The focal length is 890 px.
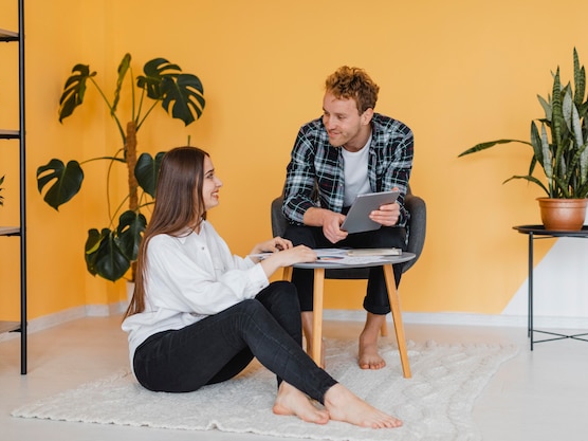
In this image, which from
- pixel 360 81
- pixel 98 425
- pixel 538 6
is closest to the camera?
pixel 98 425

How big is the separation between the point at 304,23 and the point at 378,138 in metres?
1.36

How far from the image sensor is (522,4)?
4.45 meters

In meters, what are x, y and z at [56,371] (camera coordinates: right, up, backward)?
(-0.93, -0.59, -3.50)

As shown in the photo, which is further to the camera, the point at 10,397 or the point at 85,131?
the point at 85,131

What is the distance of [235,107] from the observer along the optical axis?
4853mm

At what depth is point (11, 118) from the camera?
4226 mm

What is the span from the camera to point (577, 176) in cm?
395

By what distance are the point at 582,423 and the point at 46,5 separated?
3.28m

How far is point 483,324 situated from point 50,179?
2.28 metres

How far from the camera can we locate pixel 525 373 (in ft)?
11.3

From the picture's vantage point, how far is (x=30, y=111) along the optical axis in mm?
4421

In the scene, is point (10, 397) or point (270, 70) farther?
point (270, 70)

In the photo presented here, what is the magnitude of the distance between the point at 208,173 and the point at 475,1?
2199mm

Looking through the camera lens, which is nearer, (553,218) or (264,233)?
(553,218)

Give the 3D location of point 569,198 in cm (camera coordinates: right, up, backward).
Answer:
(123, 10, -395)

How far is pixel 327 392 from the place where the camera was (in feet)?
8.53

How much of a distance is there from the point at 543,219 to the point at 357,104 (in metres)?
1.15

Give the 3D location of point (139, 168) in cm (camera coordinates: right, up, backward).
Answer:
(-76, 25, -440)

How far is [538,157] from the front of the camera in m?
3.98

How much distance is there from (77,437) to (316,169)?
1.51m

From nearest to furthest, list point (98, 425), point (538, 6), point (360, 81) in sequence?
1. point (98, 425)
2. point (360, 81)
3. point (538, 6)

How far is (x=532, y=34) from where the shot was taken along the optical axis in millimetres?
4437
